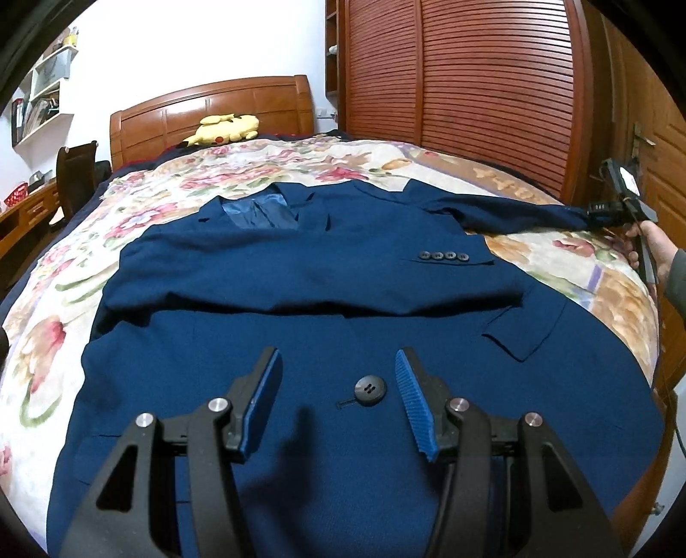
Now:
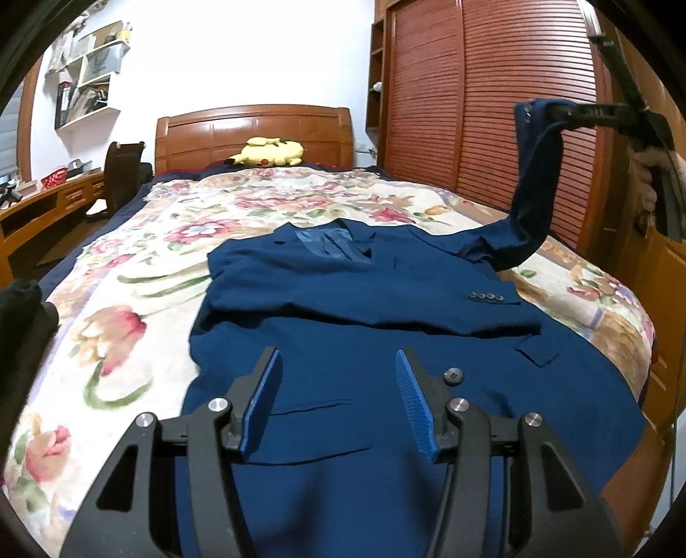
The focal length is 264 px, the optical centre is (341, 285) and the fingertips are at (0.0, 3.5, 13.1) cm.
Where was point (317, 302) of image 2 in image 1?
[214, 288]
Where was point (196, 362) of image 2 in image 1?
[84, 372]
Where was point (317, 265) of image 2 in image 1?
[227, 240]
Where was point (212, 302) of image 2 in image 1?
[107, 301]
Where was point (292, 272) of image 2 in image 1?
[200, 252]
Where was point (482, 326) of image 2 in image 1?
[434, 301]
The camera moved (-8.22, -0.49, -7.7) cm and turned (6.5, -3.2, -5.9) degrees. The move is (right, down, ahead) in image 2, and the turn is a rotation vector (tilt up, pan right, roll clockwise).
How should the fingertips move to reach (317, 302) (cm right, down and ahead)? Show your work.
Match in image 1: (214, 288)
Lens distortion: too large to triangulate
Estimated depth ≈ 29.8 cm
Right of the camera = (x − centre x) × depth ÷ focal length = (317 − 341) × 29.8 ÷ 264 = -2.7 cm
Down from the camera = (y − centre y) × depth ÷ focal length = (302 − 285) × 29.8 ÷ 264 = 1.9 cm
From the fingertips = (right, down, depth) − fingertips = (-2.7, 1.9, 29.8) − (0.0, 3.5, 13.1) = (-2.7, -1.6, 16.7) cm
Between the fingers? no
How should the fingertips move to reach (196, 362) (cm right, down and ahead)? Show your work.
Match in image 1: (84, 372)
Lens distortion: too large to triangulate
Estimated depth ≈ 21.8 cm
Right of the camera ≈ -13.8 cm
Down from the camera ≈ 7.4 cm
From the fingertips = (right, down, depth) − fingertips = (-13.8, 7.4, 21.8) − (0.0, 3.5, 13.1) = (-13.8, 3.9, 8.7) cm
Between the fingers? no
